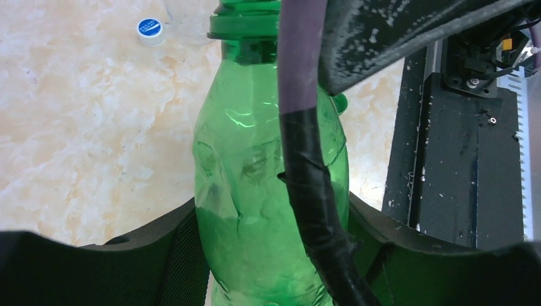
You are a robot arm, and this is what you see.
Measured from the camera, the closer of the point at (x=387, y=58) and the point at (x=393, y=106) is the point at (x=387, y=58).
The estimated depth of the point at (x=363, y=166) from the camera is 31 cm.
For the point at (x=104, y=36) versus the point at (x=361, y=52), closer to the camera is the point at (x=361, y=52).
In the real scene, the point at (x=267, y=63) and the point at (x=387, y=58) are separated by 3 cm, point to point.
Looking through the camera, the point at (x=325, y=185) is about 6 cm away.
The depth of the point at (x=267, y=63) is 8 cm.
